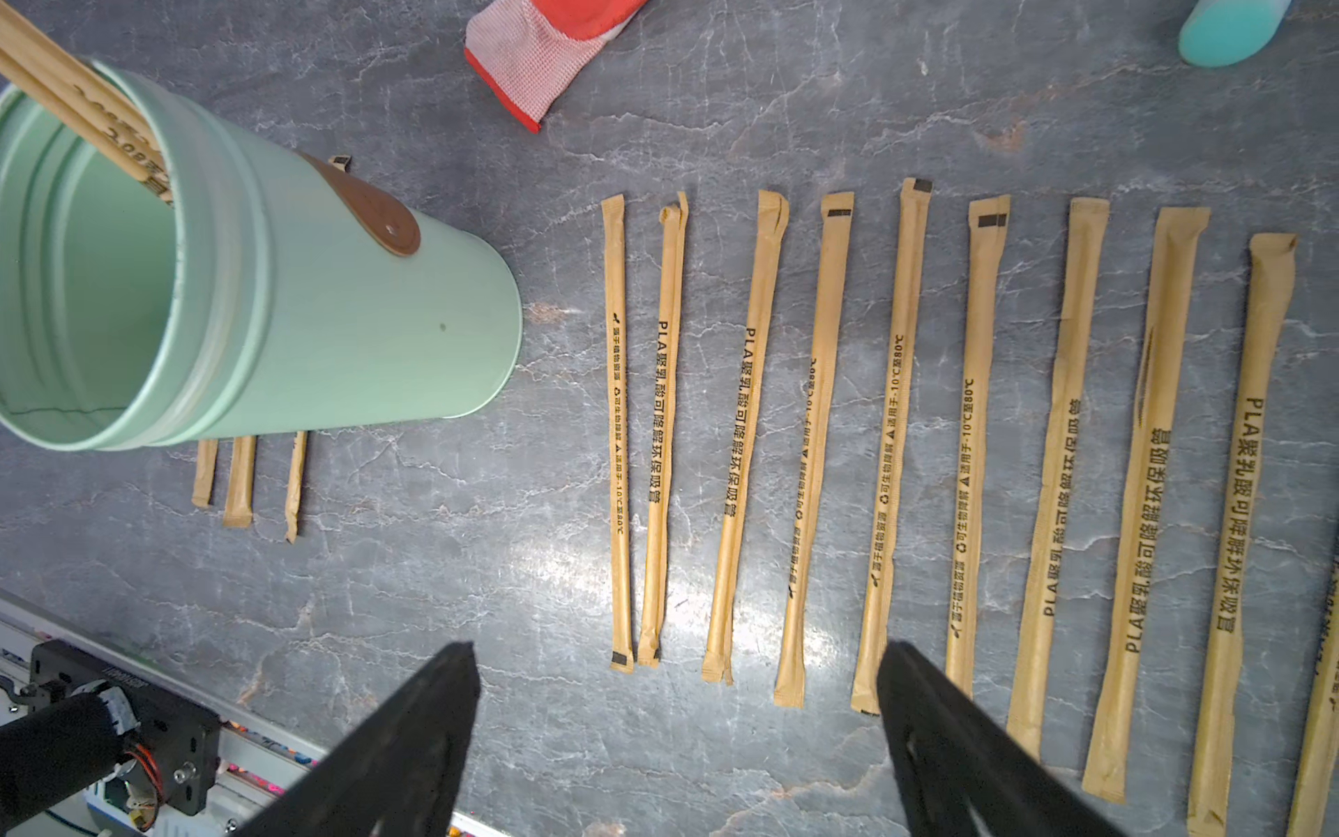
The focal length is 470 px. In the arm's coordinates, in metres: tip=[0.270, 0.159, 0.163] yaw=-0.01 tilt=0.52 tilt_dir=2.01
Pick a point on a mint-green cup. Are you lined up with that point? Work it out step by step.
Mint-green cup: pixel (220, 315)
Going straight down, the gripper lands at: (744, 514)
Offset right in the picture ≈ -0.131 m
Offset up in the picture ≈ 0.073 m
Picture right, in the arm's axes = (cos(yaw), sin(yaw)) = (cos(-0.01), sin(-0.01)) = (1.000, -0.010)
Picture up, in the arm's axes = (-sin(yaw), cos(yaw)) = (0.010, 1.000)
Move = offset right × picture right + offset up × picture up = -0.131 × (1.000, -0.010) + 0.073 × (0.010, 1.000) = (-0.130, 0.074) m
New position = tip + move = (0.270, 0.159) + (-0.130, 0.074) = (0.140, 0.233) m
Distance to move = √((-0.130)² + 0.074²) = 0.150 m
Lined up (within 0.02 m)? 0.150 ≥ 0.02, so no
